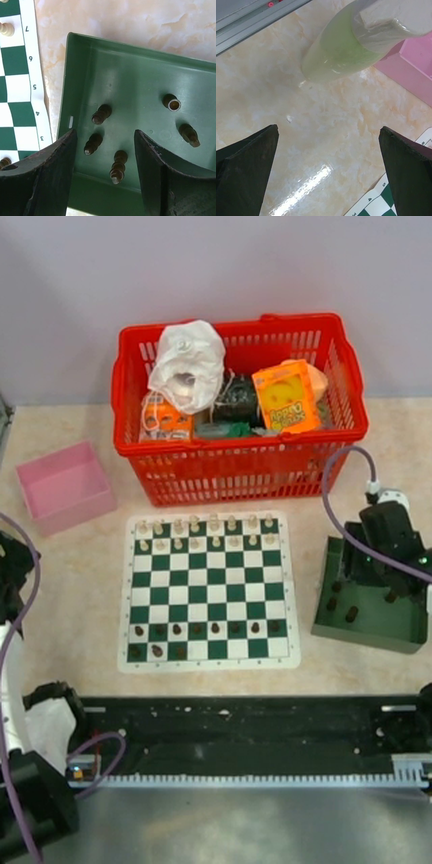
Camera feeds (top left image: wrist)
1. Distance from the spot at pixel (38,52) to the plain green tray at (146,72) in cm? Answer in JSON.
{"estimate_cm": 14.0}
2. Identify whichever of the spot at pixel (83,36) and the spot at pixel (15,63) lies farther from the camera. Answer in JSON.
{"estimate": "spot at pixel (15,63)"}
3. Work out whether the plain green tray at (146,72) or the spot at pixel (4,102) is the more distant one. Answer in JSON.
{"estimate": "spot at pixel (4,102)"}
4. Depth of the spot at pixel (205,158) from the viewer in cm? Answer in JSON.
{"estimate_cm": 21.7}
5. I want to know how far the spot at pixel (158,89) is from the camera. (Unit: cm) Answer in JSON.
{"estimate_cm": 21.1}
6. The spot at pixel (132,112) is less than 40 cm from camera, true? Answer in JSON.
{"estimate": true}
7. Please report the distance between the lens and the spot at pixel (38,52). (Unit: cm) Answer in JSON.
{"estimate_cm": 22.8}
